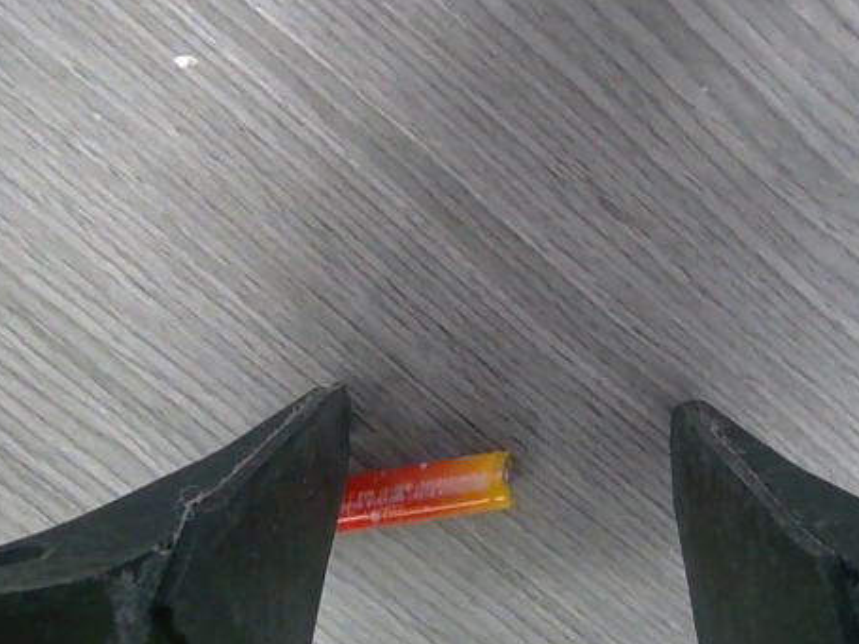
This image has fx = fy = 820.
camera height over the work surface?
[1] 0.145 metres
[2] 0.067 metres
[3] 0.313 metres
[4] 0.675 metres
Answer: [1]
